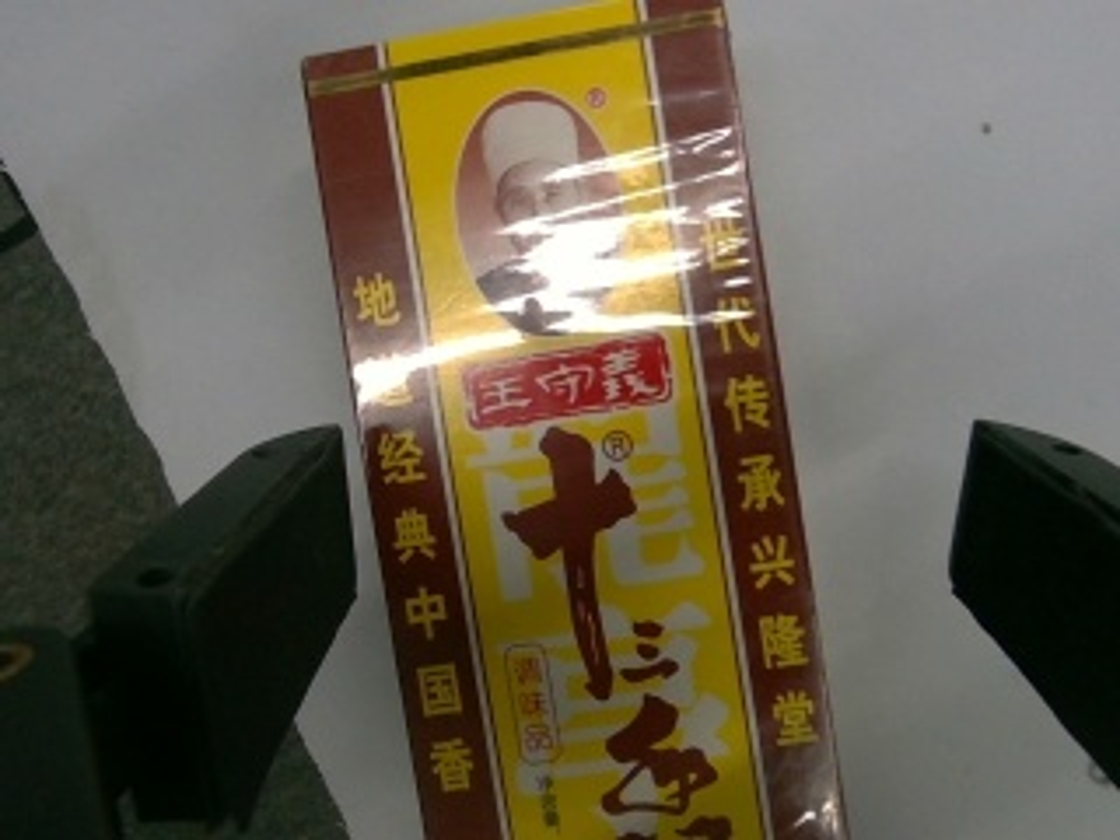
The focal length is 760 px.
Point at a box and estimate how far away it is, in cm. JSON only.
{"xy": [530, 138], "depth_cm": 10.2}
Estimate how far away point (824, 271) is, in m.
0.13
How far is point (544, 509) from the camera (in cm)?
10.2
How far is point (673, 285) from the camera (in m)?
0.10
